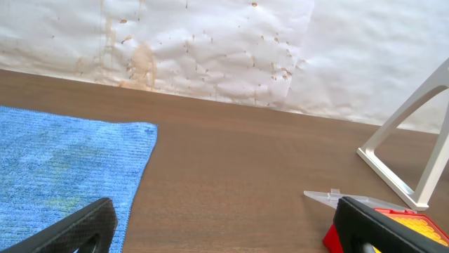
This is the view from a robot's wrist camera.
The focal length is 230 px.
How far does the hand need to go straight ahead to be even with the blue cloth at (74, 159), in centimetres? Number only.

19.4

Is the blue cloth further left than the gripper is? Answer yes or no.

yes

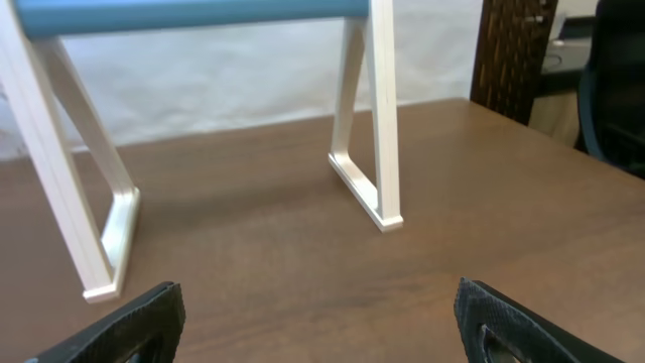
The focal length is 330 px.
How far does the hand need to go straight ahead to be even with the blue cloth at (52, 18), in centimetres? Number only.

18.3

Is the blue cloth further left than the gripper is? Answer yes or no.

yes

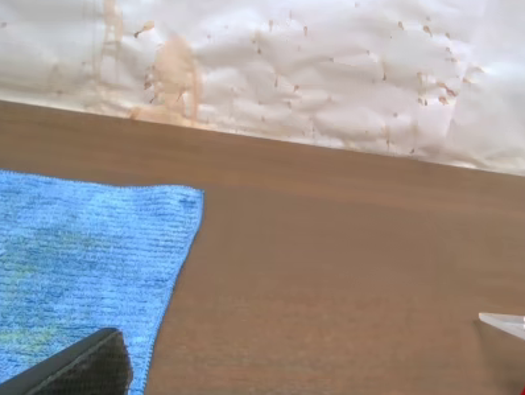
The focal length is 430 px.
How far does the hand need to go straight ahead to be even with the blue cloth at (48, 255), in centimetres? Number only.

19.3

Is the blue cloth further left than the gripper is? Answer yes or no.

yes

